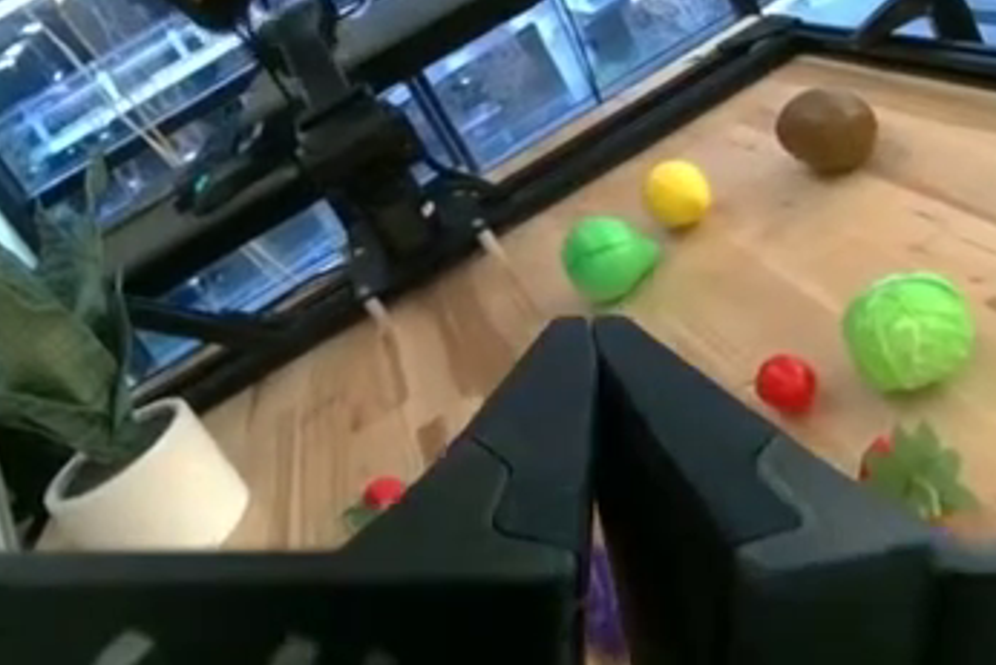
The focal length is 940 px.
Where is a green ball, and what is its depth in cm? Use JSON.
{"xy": [911, 332], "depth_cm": 36.2}
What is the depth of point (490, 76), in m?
3.587
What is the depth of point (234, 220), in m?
1.144
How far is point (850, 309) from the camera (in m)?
0.388
